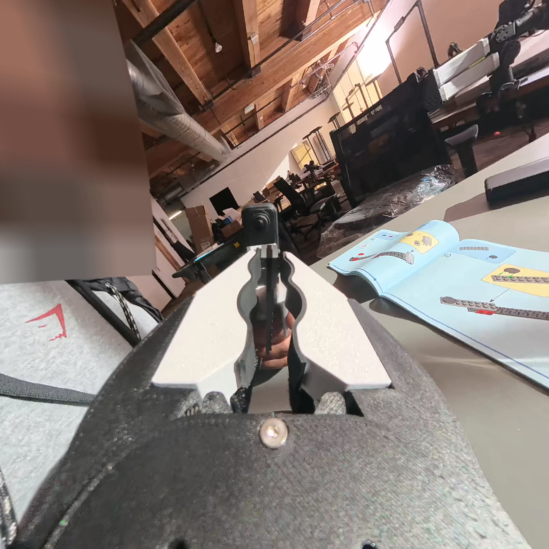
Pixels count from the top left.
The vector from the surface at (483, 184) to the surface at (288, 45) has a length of 597.6 cm.
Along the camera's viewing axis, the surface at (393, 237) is 40.9 cm out.
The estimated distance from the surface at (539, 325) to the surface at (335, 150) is 140.4 cm.
